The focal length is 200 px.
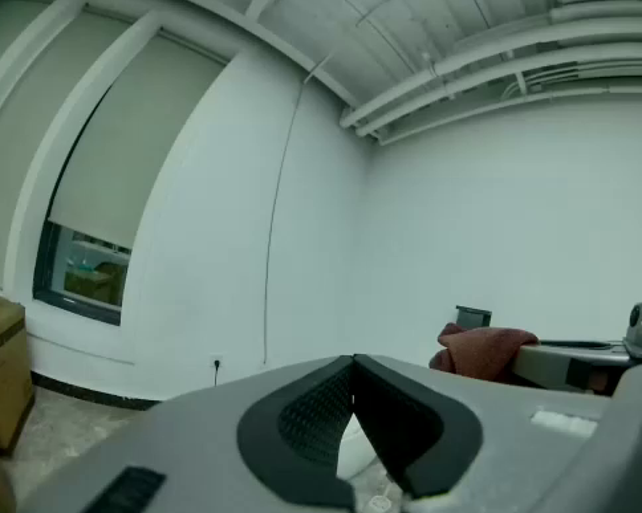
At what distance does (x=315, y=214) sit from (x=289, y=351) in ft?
3.657

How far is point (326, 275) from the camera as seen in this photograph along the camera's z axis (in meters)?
1.684

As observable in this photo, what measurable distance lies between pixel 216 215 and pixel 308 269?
0.764 m

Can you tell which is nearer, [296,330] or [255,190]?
[255,190]

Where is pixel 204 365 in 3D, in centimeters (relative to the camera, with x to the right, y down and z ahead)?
(-78.1, 70.6, 117.2)

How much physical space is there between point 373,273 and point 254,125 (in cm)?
146.3

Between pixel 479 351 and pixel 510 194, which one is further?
pixel 510 194

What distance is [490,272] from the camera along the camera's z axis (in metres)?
0.862

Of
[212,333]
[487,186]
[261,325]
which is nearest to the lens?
[487,186]

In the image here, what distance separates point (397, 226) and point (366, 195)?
21.48 inches

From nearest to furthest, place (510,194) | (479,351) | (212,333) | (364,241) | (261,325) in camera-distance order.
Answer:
(479,351), (510,194), (212,333), (261,325), (364,241)

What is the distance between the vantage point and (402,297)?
1300 mm

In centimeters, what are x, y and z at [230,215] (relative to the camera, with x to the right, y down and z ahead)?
(-59.8, -26.4, 127.1)

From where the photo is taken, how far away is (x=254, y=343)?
1.358 metres

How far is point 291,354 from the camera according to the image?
1.502m

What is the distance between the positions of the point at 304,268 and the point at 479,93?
2071 mm

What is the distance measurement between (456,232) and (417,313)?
59.1 cm

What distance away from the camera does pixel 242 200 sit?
1.307 meters

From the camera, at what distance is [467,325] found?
80.8cm

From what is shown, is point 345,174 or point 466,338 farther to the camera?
point 345,174

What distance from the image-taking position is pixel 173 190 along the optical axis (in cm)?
106.8

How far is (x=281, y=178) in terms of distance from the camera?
1.449 metres

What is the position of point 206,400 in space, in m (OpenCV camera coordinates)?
(-0.043, 0.051, 0.059)
